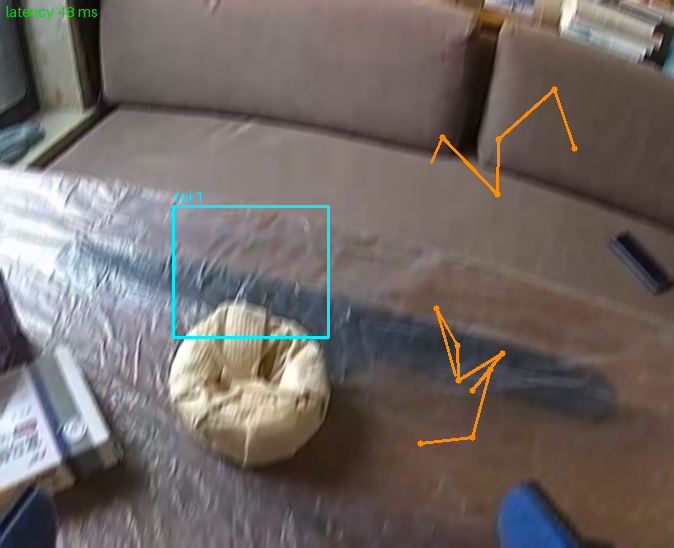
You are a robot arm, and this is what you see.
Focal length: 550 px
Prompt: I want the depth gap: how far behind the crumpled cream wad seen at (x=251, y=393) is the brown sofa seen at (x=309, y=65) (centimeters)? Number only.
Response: 100.2

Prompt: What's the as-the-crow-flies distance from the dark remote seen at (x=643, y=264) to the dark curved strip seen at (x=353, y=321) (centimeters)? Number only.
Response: 103.7

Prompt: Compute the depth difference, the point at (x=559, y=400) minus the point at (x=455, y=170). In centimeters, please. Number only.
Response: -99.1

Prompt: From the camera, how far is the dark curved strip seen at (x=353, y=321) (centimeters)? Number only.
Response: 23.4

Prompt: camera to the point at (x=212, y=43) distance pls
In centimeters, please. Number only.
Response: 119.9

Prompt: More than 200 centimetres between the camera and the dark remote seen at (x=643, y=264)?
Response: No.

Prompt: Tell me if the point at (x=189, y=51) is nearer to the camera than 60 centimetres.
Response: No.

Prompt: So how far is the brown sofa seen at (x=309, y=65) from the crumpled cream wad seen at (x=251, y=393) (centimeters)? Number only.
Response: 112.7

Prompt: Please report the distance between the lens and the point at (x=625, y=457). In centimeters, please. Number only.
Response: 19.2

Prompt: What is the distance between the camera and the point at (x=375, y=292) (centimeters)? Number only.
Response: 24.8

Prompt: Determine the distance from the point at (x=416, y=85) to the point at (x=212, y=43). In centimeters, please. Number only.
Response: 48.5

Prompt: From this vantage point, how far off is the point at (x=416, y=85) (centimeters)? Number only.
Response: 114.7

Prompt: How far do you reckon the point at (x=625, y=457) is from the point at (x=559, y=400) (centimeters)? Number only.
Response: 3.8

